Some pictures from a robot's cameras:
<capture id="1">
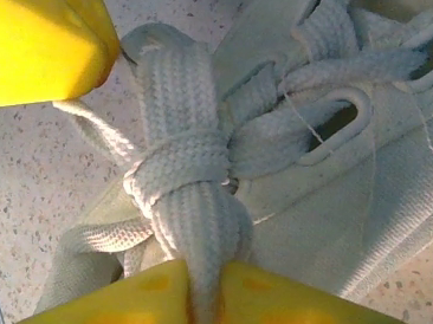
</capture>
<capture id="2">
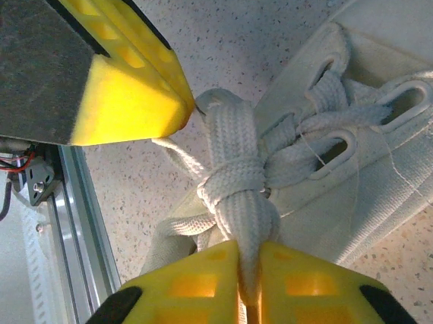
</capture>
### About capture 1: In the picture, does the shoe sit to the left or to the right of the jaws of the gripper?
right

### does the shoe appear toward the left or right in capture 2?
right

